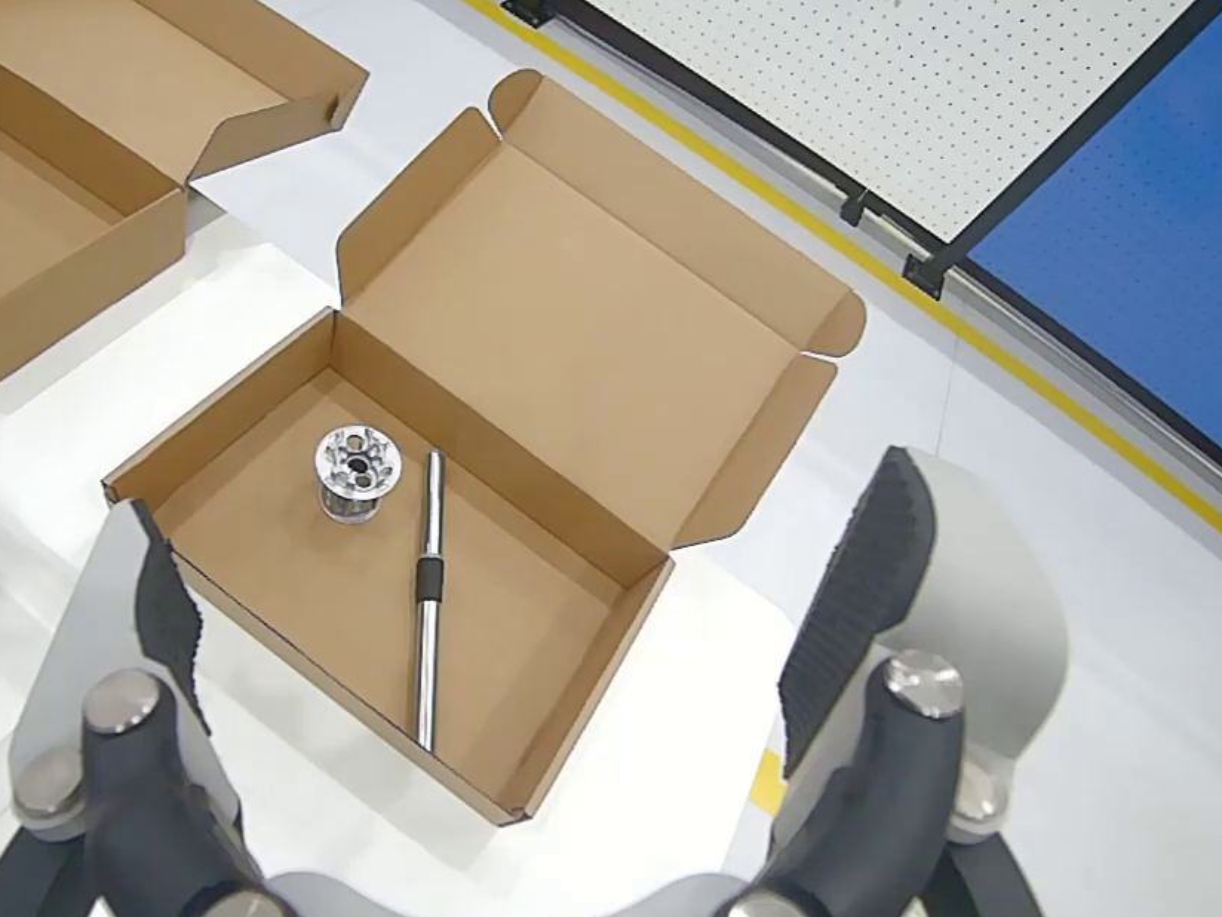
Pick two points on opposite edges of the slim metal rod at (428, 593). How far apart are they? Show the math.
True size ~ 19.9 cm
Opposite edges: (421, 745), (436, 450)
Size in pixels = sqrt((436 - 421)**2 + (745 - 450)**2) = 295 px
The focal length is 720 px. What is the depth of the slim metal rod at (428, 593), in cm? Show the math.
Depth = focal length * true size / size in pixels = 720 * 19.9 / 295 = 48.6 cm
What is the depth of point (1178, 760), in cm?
129.4
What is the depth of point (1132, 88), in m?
1.326
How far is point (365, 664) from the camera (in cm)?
46.9
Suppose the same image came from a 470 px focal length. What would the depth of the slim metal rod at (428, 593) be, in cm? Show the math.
Depth = focal length * true size / size in pixels = 470 * 19.9 / 295 = 31.7 cm
